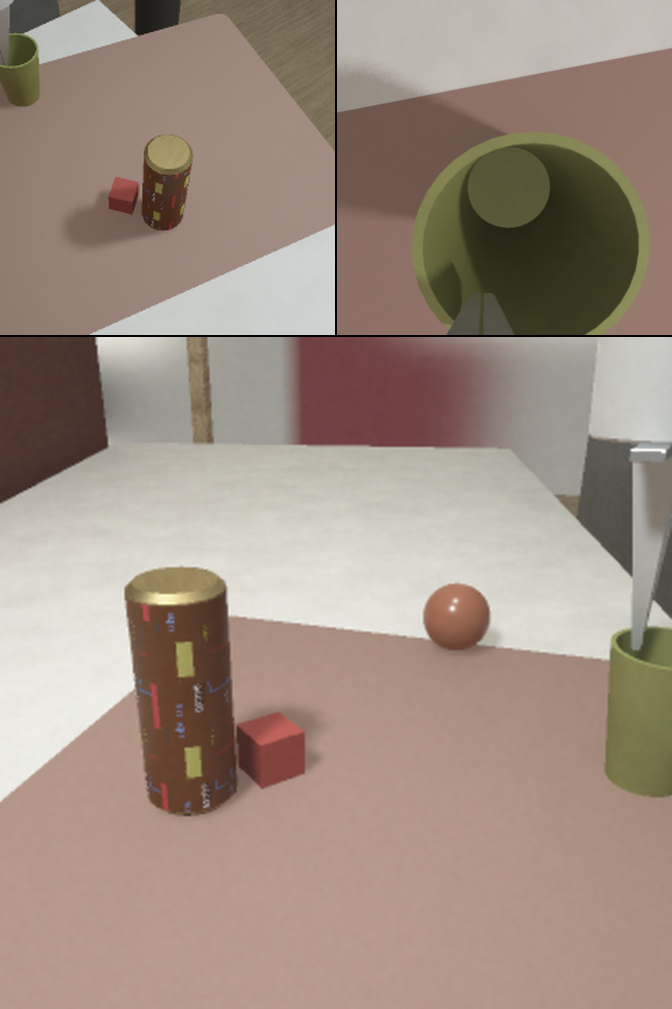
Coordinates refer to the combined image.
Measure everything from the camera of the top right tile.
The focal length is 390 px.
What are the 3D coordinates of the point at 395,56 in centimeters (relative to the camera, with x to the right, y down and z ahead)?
(-5.1, -5.3, 18.3)

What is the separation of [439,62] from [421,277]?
11.1cm

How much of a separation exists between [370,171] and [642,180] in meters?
0.135

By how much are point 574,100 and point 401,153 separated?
0.088m

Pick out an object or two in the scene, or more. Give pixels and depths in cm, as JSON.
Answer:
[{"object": "cup", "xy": [533, 236], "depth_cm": 18.0}]

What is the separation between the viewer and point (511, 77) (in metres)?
0.188

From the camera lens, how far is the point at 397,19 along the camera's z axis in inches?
7.12

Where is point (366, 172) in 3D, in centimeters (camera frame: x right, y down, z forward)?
(-6.8, 0.3, 19.0)

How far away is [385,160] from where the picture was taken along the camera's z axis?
7.47 inches

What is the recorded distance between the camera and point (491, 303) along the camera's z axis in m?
0.113

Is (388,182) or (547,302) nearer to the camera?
(547,302)

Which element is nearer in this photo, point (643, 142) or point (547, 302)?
point (547, 302)

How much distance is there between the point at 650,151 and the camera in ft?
0.647

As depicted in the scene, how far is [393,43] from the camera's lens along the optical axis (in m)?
0.182

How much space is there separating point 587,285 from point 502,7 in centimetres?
12.8

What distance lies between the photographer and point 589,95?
0.191m

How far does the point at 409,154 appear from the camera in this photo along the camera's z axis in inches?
7.49

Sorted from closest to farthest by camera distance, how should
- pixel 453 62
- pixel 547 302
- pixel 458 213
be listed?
1. pixel 547 302
2. pixel 458 213
3. pixel 453 62
